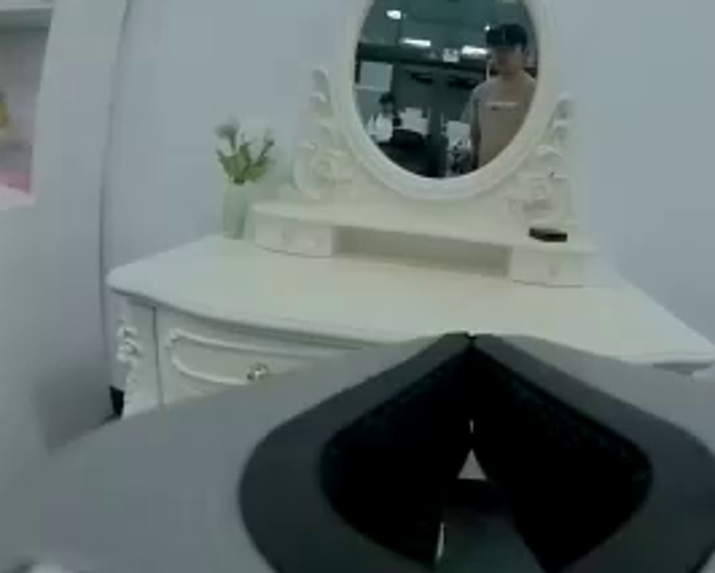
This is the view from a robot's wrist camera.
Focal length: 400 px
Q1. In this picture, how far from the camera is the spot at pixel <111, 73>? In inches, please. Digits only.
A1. 44

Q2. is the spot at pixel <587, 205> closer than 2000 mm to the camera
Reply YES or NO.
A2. YES.

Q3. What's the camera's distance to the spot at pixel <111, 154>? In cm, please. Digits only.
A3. 123

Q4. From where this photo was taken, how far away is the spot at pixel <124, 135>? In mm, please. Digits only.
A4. 1200

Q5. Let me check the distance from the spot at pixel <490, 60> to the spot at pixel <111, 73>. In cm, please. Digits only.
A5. 116

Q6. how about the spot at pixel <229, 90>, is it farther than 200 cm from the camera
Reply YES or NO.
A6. NO.

